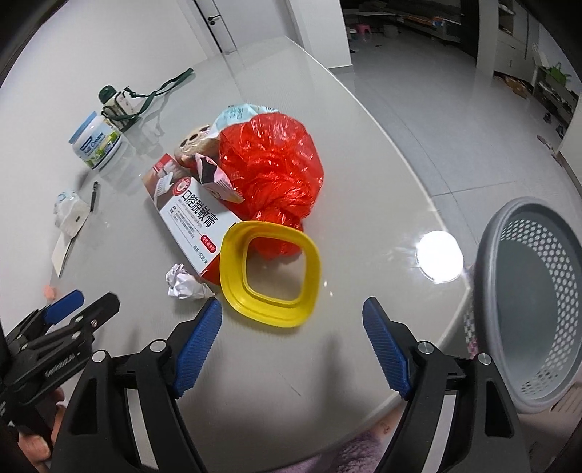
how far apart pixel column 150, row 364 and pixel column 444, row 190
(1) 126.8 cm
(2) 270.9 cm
(1) 126.8 cm
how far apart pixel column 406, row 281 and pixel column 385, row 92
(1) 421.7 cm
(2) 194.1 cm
(2) 194.1 cm
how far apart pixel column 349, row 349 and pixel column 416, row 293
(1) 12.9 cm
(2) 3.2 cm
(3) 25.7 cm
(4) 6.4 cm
(4) 6.4 cm
